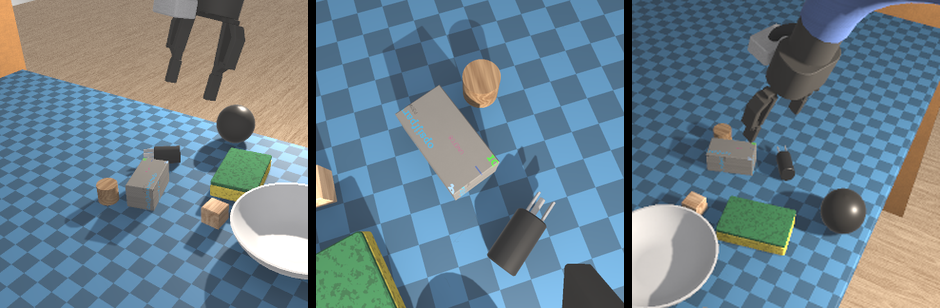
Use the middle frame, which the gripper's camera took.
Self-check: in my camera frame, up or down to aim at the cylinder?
Up.
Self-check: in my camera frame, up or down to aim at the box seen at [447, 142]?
Up.
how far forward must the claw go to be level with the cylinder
15.2 centimetres.
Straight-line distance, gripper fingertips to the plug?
12.1 centimetres.
